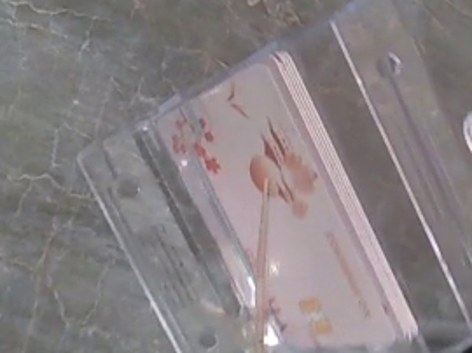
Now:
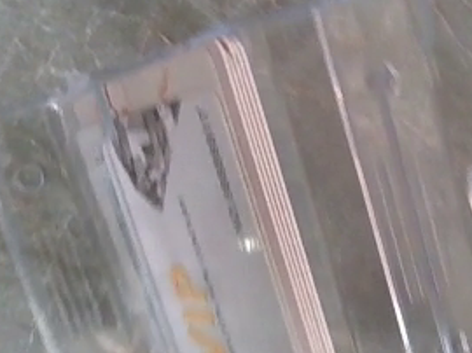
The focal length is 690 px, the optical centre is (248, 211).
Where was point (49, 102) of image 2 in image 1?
[143, 122]
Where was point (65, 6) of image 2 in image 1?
[144, 48]
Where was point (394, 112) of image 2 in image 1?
[405, 95]
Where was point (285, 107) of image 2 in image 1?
[320, 102]
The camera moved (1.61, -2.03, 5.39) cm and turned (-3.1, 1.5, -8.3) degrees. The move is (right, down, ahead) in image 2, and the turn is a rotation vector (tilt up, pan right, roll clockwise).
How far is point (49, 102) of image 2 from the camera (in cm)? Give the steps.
Match in image 1: (143, 122)
Lens distortion: small
Without the rotation = (143, 122) rotated by (3.1, -1.5, 8.3) degrees = (140, 68)
Shift in x = 140 − 49 = 91 px
Pixels from centre = 140 − 248 = -108 px
Depth = (focal length × move right − pixels from centre × move ahead) / shift = (690 × 1.61 − (-108) × 5.39) / 91 = (1110.9 − (-582.12)) / 91 = 1693.02 / 91 = 18.6 cm
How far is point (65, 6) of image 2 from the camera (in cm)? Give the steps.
Match in image 1: (144, 48)
Lens distortion: small
Without the rotation = (144, 48) rotated by (3.1, -1.5, 8.3) degrees = (152, -8)
Shift in x = 152 − 65 = 87 px
Pixels from centre = 152 − 248 = -96 px
Depth = (focal length × move right − pixels from centre × move ahead) / shift = (690 × 1.61 − (-96) × 5.39) / 87 = (1110.9 − (-517.44)) / 87 = 1628.34 / 87 = 18.7 cm
